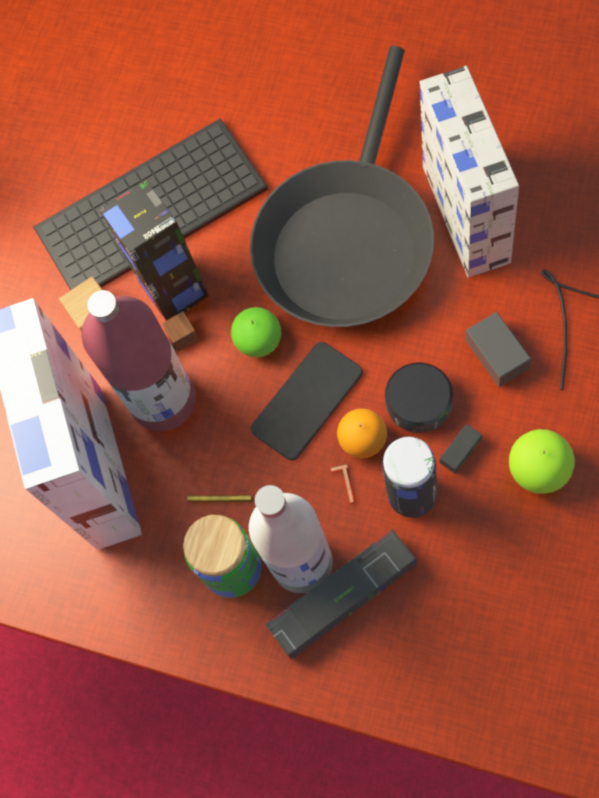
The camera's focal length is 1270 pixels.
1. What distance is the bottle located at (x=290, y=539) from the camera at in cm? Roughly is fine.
135 centimeters.
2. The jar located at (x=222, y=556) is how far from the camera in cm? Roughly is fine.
144 centimeters.
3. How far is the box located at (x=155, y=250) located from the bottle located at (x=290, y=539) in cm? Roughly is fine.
40 centimeters.
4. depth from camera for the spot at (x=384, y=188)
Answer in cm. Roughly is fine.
170 centimeters.
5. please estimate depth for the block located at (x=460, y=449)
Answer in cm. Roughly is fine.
157 centimeters.
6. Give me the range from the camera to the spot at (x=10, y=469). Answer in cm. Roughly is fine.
165 centimeters.
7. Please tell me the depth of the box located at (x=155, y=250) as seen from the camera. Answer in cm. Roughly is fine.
152 centimeters.
